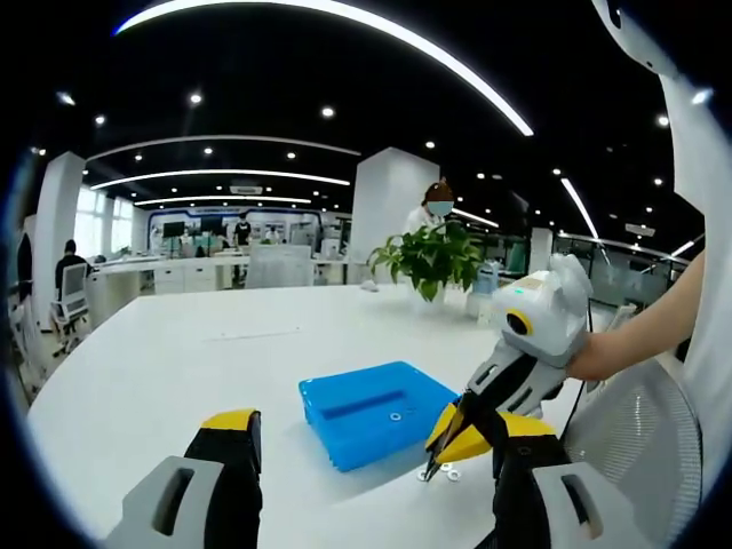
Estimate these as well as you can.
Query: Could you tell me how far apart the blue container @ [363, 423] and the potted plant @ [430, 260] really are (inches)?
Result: approx 21.3 in
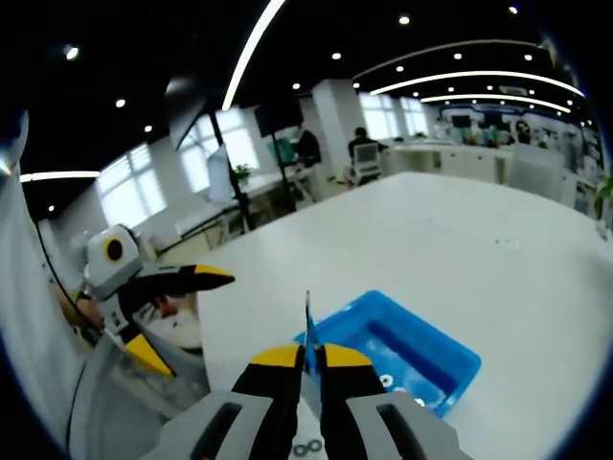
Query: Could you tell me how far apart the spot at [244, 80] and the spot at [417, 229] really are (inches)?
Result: approx 154.4 in
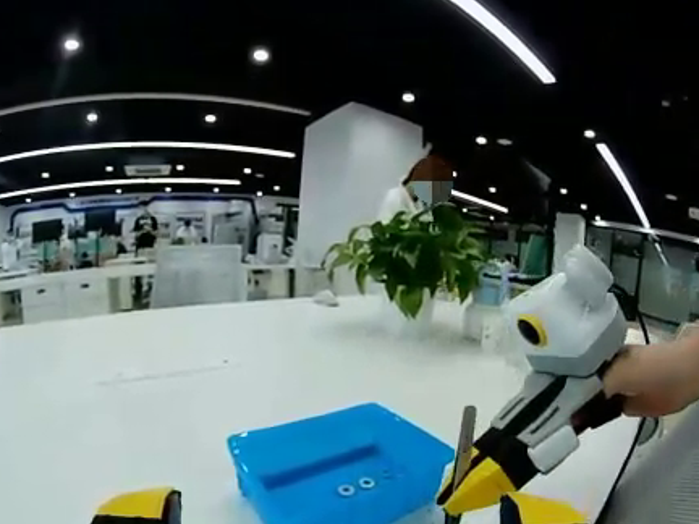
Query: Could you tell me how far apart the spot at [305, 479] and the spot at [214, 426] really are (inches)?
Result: approx 6.0 in
